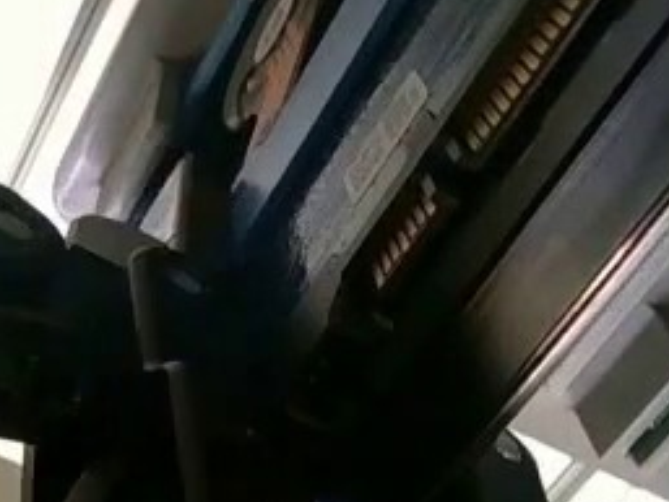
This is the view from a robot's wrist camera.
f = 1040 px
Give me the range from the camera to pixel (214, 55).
It's about 206 mm away.
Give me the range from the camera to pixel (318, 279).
It's about 119 mm away.
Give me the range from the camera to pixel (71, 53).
It's about 239 mm away.
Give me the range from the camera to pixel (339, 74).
It's about 134 mm away.
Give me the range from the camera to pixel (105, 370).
It's about 108 mm away.
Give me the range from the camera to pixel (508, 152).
It's about 106 mm away.
